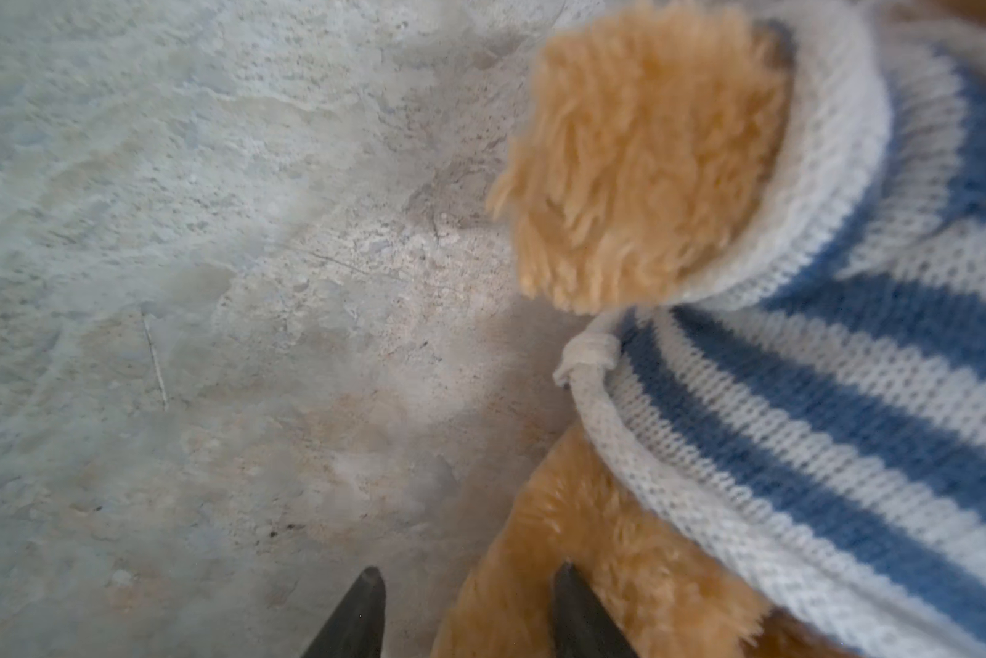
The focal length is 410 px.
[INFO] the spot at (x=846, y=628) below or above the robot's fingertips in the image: below
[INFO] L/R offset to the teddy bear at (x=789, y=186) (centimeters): right by 4.5
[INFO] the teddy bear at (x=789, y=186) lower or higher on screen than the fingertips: higher
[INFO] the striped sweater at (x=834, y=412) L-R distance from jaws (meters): right by 0.057
